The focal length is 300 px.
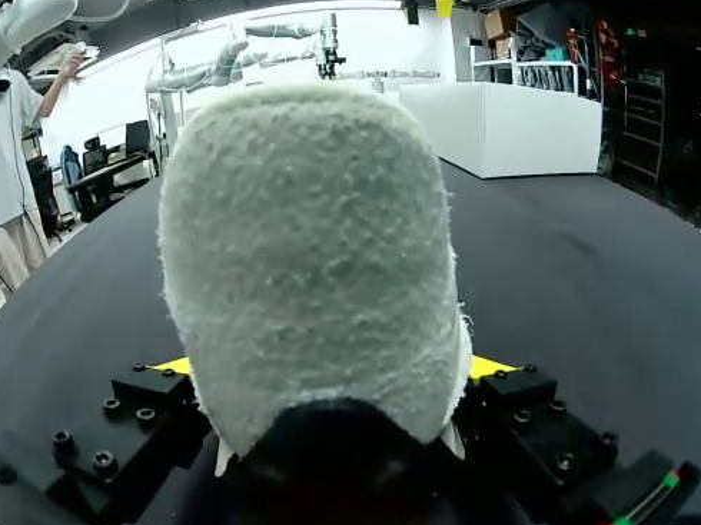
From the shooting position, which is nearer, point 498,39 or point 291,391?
point 291,391

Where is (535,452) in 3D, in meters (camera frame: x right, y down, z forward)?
(0.041, 0.042, 0.047)

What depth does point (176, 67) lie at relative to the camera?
1.316 m

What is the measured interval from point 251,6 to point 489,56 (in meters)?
3.817

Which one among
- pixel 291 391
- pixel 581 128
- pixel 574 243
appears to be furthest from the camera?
pixel 581 128

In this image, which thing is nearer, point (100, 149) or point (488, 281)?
point (488, 281)

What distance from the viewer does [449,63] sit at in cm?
380.9

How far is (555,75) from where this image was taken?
88.00 inches

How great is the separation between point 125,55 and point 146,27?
23.46 inches

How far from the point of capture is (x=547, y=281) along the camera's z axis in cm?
18.5

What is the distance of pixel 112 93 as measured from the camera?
3191 millimetres

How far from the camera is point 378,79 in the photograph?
334.6 cm

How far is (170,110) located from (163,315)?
2.013 m

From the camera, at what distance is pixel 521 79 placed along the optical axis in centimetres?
280.6

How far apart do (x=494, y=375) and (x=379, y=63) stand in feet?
15.737

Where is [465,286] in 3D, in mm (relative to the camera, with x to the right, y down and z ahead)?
(78, 17, 193)

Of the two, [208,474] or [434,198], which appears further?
[208,474]

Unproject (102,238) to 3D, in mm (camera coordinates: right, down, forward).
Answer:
(-360, -29, 326)

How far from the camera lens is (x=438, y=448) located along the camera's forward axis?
0.066 metres

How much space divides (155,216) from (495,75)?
198.98 inches

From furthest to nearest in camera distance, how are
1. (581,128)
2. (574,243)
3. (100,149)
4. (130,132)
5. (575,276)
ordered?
1. (100,149)
2. (130,132)
3. (581,128)
4. (574,243)
5. (575,276)

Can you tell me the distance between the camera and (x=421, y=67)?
387.2 centimetres

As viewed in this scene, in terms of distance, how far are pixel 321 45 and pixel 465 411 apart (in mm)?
1768
